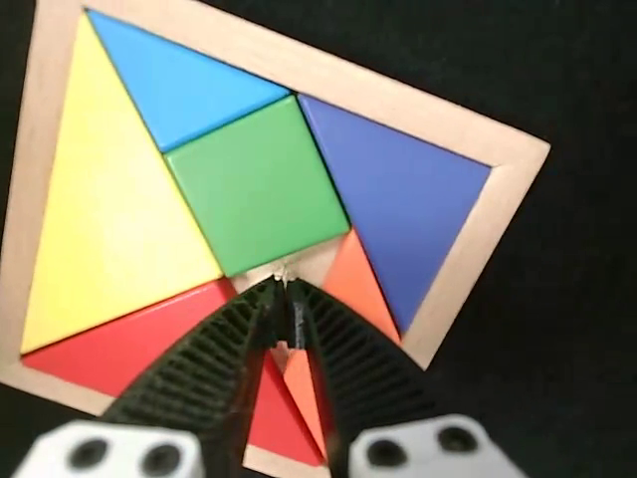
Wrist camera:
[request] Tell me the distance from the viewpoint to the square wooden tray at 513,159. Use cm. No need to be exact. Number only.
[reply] 11
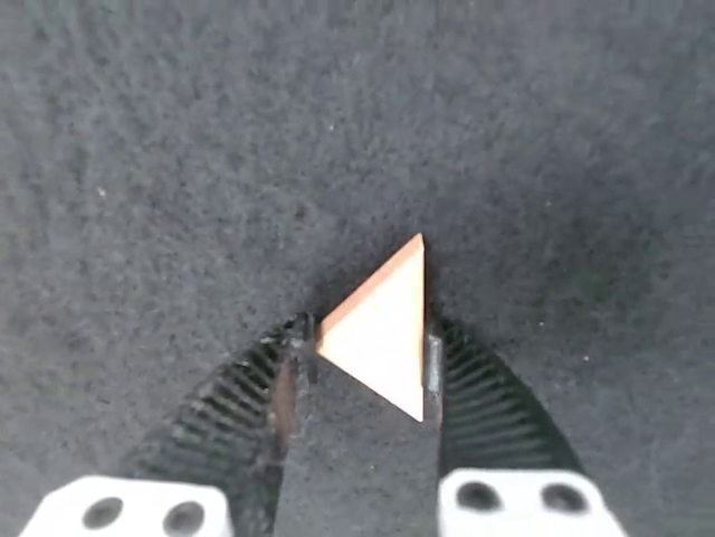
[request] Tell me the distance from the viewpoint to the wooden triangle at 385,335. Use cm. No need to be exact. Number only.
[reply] 11
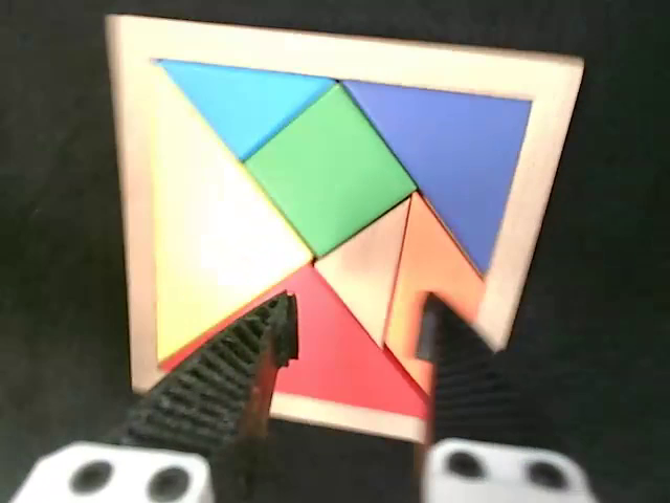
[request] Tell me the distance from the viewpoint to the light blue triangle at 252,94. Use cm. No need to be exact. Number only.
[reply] 14
